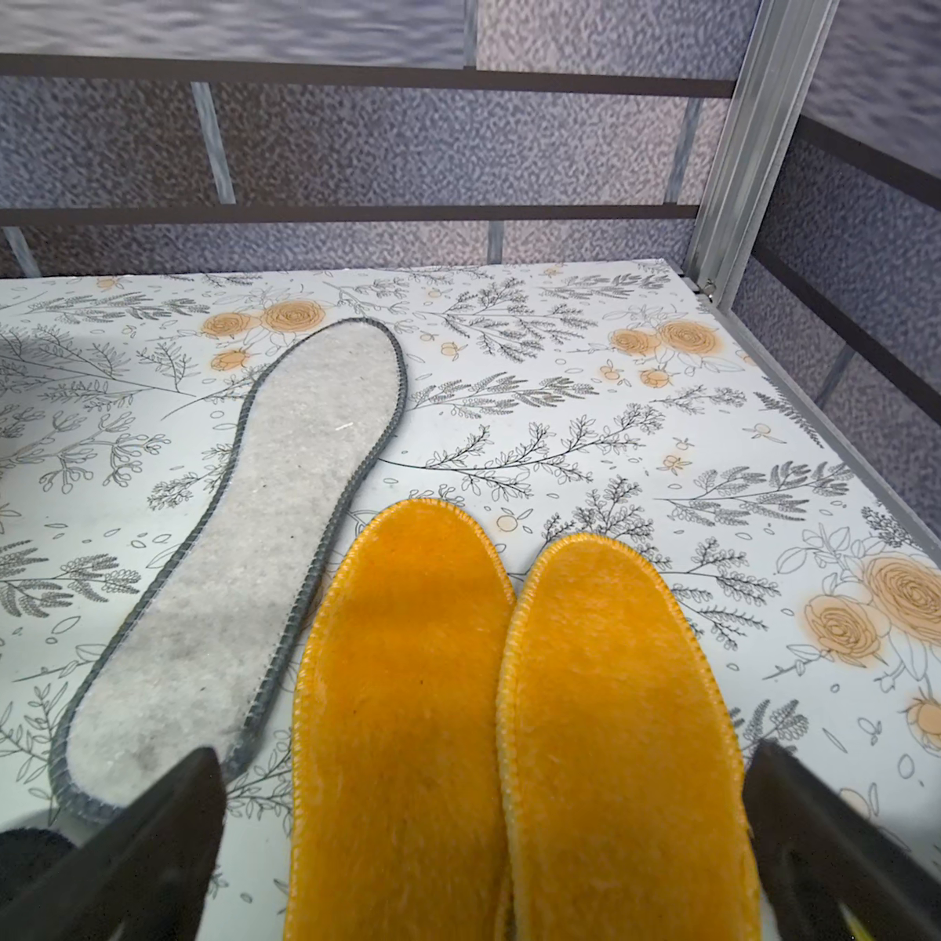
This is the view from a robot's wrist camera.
Operator: how far ahead of the gripper tips is the light grey felt insole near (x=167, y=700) along its axis
No need to be exact.
Robot: 6 cm
Operator: how far sideways is the light grey felt insole from the tool tip
No need to be exact.
Robot: left 10 cm
